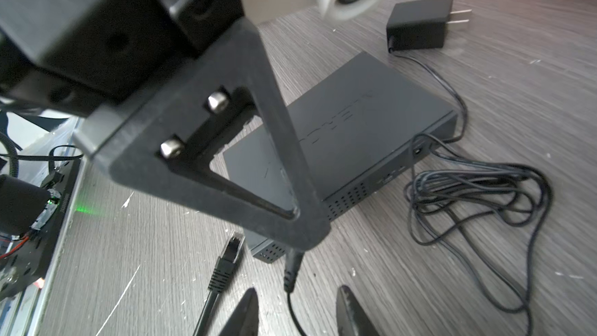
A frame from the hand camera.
If the gripper were directly over the power adapter but should be over the Ethernet plug, which way should it shift to correct the error, left or right? -> Left
If y counts upward from the bottom of the image, does max(y of the power adapter, y of the loose coil) equal the y of the power adapter? -> Yes
Would shifting the Ethernet plug a little to the right in the picture bring it closer to the power adapter there? -> Yes
To put the loose coil at the image centre by turning the camera, should the camera turn left or right? -> Right
